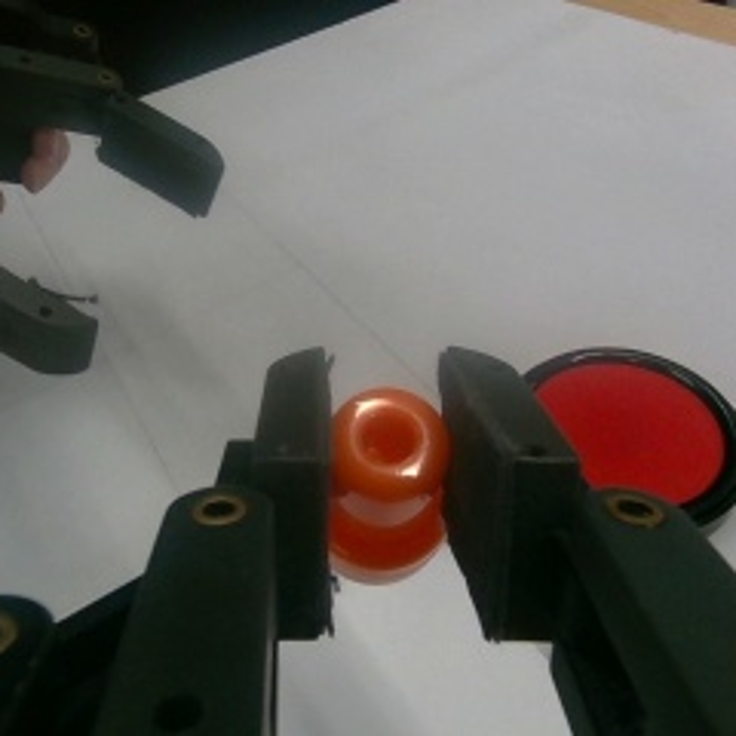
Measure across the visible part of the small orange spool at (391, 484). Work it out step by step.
Physical size ≈ 2.9 cm
Opposite edges: (391, 391), (391, 581)
Apparent size = 581 - 391 = 190 px
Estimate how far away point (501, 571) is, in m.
0.08
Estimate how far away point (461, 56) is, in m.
0.43
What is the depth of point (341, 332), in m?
0.26
